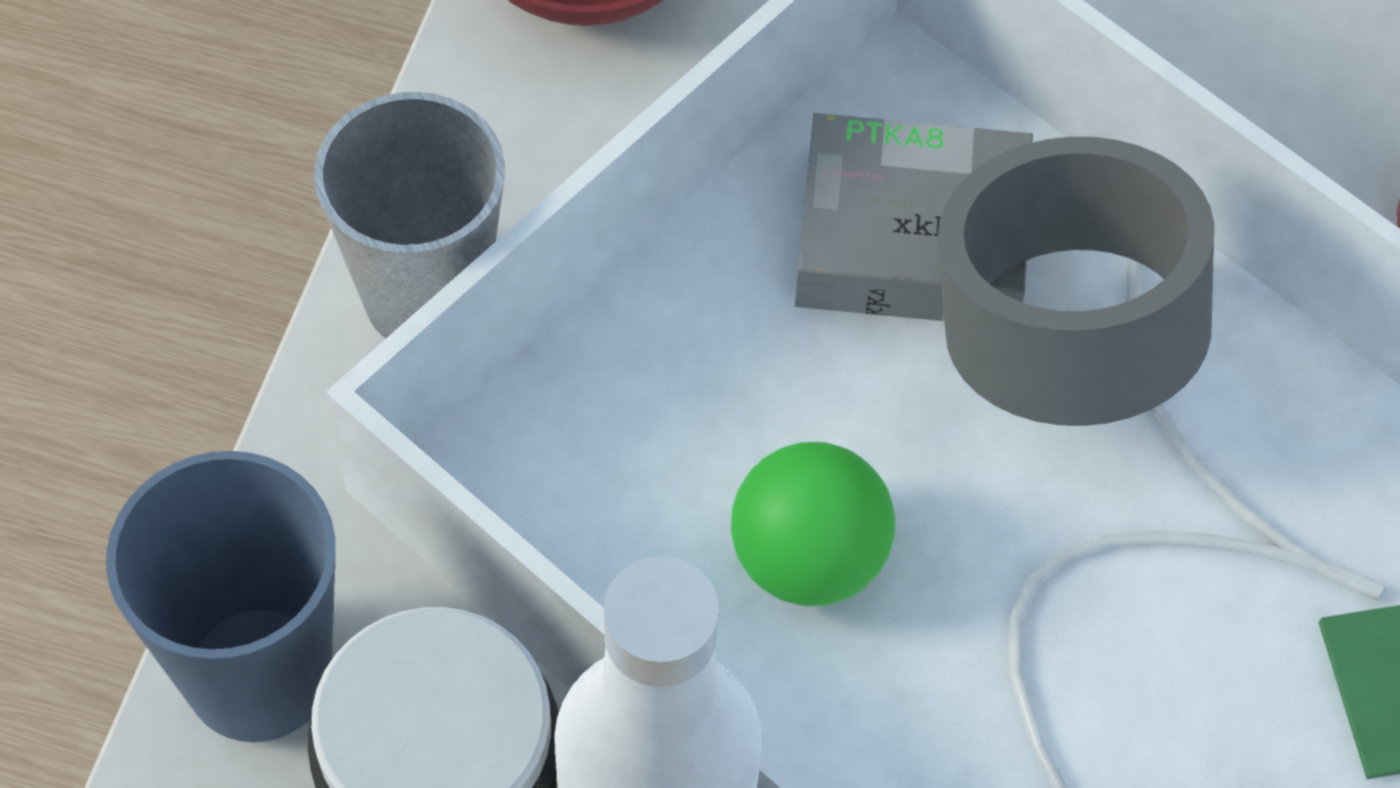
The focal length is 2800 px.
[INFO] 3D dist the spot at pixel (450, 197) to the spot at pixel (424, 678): 23.3 cm.
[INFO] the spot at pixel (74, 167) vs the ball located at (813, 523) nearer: The ball located at (813, 523).
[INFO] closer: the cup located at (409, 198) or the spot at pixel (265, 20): The cup located at (409, 198).
